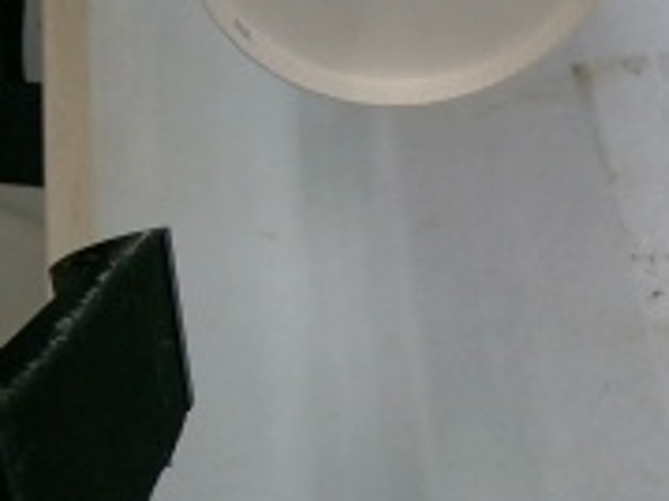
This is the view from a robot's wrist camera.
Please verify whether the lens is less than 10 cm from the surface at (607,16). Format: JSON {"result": false}
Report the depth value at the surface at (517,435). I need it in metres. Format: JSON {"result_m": 0.193}
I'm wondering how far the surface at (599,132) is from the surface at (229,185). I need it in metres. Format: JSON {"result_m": 0.105}
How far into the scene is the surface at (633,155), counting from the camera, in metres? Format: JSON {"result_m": 0.225}
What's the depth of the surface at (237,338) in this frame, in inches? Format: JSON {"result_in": 8.3}
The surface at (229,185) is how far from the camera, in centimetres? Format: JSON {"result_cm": 23.0}
